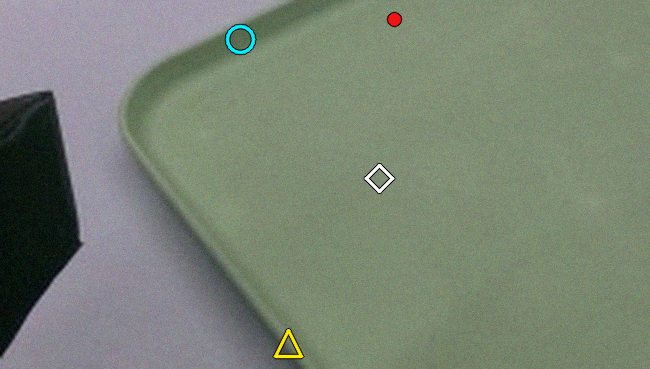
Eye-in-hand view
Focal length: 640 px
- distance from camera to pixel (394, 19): 274 millimetres
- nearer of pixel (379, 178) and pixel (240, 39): pixel (379, 178)
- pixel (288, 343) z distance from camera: 170 millimetres
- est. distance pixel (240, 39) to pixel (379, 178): 92 millimetres
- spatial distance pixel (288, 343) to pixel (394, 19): 159 millimetres
